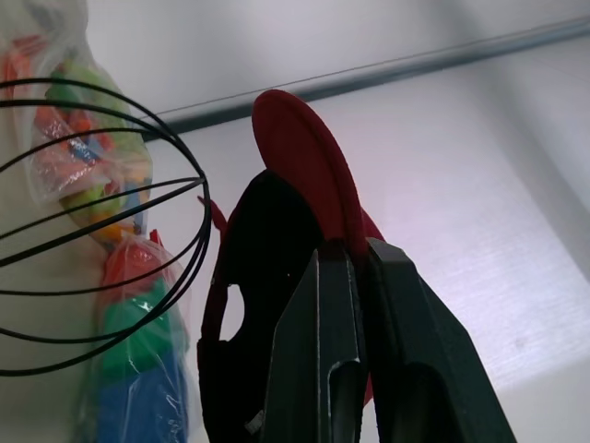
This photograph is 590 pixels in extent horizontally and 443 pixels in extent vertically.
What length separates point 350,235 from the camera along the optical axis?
0.281 ft

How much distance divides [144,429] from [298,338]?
0.979ft

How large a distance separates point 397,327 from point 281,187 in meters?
0.08

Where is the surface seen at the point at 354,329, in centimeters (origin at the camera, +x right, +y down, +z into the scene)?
(1.1, 1.9, 6.3)

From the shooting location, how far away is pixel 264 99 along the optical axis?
119 mm

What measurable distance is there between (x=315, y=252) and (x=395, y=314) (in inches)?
0.97

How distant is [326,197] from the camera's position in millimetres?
96

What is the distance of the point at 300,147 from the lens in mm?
106

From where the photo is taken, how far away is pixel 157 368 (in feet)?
1.05

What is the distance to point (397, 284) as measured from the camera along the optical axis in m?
0.07

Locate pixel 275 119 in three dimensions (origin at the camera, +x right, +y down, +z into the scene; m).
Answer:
(-0.005, -0.033, 0.117)

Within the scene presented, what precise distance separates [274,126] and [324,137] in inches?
1.24

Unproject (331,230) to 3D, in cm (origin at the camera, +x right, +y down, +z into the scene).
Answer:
(1.1, 0.2, 9.7)

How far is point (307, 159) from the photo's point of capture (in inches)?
4.05

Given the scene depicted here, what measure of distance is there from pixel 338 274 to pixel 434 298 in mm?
19

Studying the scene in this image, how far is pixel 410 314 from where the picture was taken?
65 millimetres

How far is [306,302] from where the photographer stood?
0.228ft
